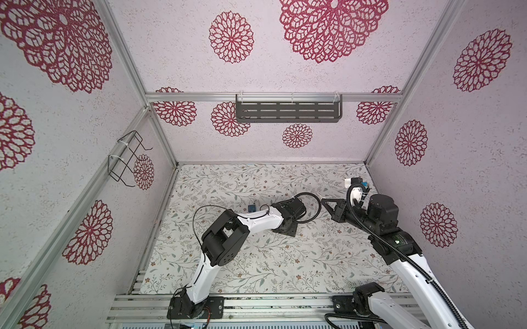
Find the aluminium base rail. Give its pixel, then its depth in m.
(255, 309), 0.766 m
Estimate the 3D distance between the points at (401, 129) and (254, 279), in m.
0.979
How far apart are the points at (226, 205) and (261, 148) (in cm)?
40.1
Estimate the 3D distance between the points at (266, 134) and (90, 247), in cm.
89.1
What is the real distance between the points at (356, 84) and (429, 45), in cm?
27.3
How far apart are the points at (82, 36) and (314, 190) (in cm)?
108.9
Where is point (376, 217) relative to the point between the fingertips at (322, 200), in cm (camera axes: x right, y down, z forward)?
9.3, 3.2, -17.1
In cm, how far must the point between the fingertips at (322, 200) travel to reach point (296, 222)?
20.1
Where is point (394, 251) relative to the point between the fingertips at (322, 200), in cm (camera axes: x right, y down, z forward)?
10.3, 10.3, -22.6
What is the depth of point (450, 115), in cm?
73.8
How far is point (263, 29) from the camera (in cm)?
75.9
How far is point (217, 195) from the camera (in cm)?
108.9
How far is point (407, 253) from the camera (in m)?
0.482
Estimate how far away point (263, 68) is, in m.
0.872
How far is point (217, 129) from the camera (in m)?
1.099
